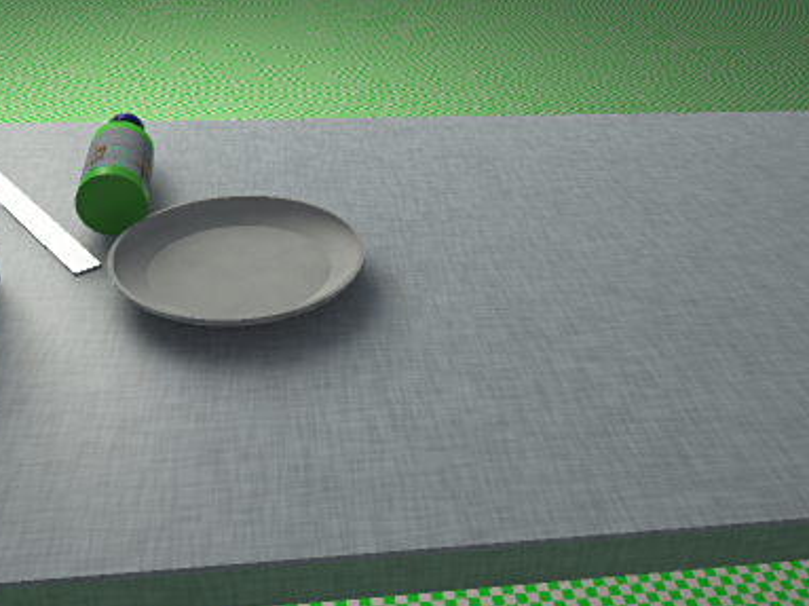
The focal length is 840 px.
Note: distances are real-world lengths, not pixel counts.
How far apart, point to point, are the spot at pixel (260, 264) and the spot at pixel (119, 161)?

~13.5 cm

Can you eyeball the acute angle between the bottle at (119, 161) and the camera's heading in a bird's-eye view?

~13 deg

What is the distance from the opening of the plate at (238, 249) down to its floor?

~1.5 cm

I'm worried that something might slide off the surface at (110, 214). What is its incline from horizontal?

~90 deg

